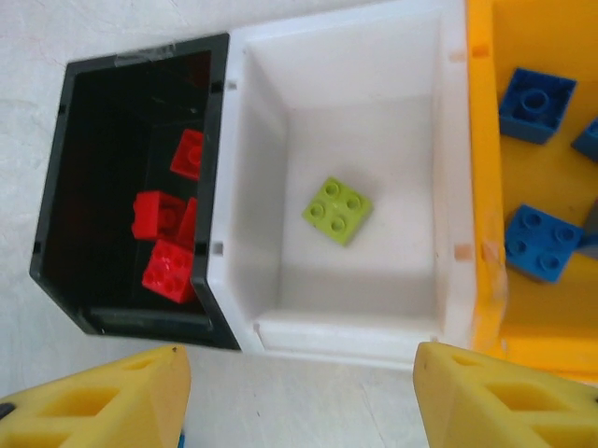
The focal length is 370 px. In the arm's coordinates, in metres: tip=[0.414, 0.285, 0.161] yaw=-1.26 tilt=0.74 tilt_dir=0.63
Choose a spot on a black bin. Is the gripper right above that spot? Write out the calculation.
Black bin: pixel (141, 58)
Where the gripper would land: (354, 338)
Error right in the image ≈ -0.117 m
Error up in the image ≈ 0.166 m
Image right, in the arm's axes = (cos(yaw), sin(yaw)) = (cos(-1.26), sin(-1.26)) = (0.306, -0.952)
Image up, in the arm's axes = (-sin(yaw), cos(yaw)) = (0.952, 0.306)
Move = error right × image right + error up × image up = -0.117 × (0.306, -0.952) + 0.166 × (0.952, 0.306) = (0.122, 0.162) m
Goal = tip + move = (0.414, 0.285) + (0.122, 0.162) = (0.536, 0.447) m
Distance to move = √(0.122² + 0.162²) = 0.203 m
Lined up (within 0.02 m)? 0.203 ≥ 0.02, so no
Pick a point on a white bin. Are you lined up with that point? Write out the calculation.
White bin: pixel (374, 104)
Where the gripper would land: (354, 338)
Error right in the image ≈ 0.016 m
Error up in the image ≈ 0.152 m
Image right, in the arm's axes = (cos(yaw), sin(yaw)) = (cos(-1.26), sin(-1.26)) = (0.306, -0.952)
Image up, in the arm's axes = (-sin(yaw), cos(yaw)) = (0.952, 0.306)
Move = error right × image right + error up × image up = 0.016 × (0.306, -0.952) + 0.152 × (0.952, 0.306) = (0.150, 0.031) m
Goal = tip + move = (0.414, 0.285) + (0.150, 0.031) = (0.564, 0.316) m
Distance to move = √(0.150² + 0.031²) = 0.153 m
Lined up (within 0.02 m)? 0.153 ≥ 0.02, so no
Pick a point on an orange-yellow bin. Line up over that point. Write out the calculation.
Orange-yellow bin: pixel (481, 140)
Where the gripper would land: (354, 338)
Error right in the image ≈ 0.063 m
Error up in the image ≈ 0.083 m
Image right, in the arm's axes = (cos(yaw), sin(yaw)) = (cos(-1.26), sin(-1.26)) = (0.306, -0.952)
Image up, in the arm's axes = (-sin(yaw), cos(yaw)) = (0.952, 0.306)
Move = error right × image right + error up × image up = 0.063 × (0.306, -0.952) + 0.083 × (0.952, 0.306) = (0.098, -0.035) m
Goal = tip + move = (0.414, 0.285) + (0.098, -0.035) = (0.512, 0.250) m
Distance to move = √(0.098² + (-0.035)²) = 0.104 m
Lined up before moving (within 0.02 m)? 0.104 ≥ 0.02, so no
